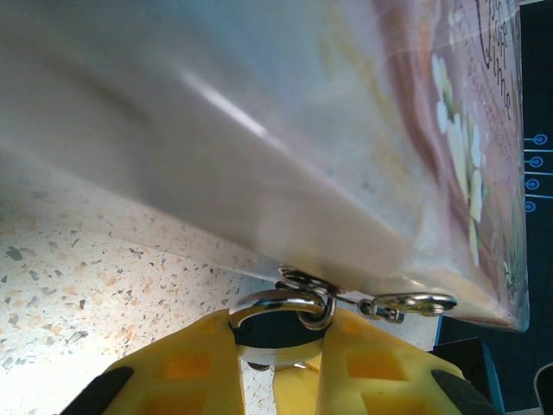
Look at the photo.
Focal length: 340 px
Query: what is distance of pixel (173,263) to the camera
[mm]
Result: Depth: 150 mm.
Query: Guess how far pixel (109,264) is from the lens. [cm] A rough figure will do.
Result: Pixel (109,264) sits about 13 cm away.
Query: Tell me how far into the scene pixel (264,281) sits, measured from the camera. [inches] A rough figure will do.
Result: Depth: 8 in.
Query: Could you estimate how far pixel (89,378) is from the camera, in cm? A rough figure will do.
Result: Around 13 cm.
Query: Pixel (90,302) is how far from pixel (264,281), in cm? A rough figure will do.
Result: That's roughly 10 cm.
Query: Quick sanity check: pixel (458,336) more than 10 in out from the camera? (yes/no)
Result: yes
